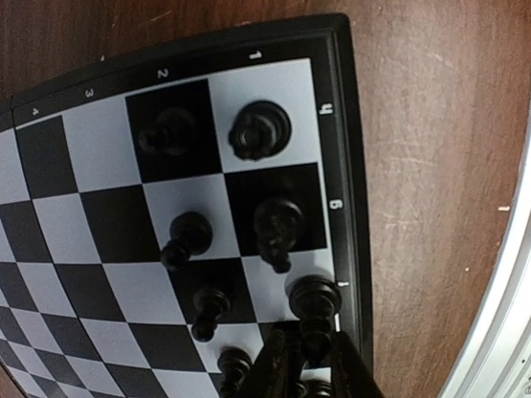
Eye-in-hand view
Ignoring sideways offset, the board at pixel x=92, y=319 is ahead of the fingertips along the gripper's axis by two centimetres.
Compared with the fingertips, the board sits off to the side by eleven centimetres to the left.
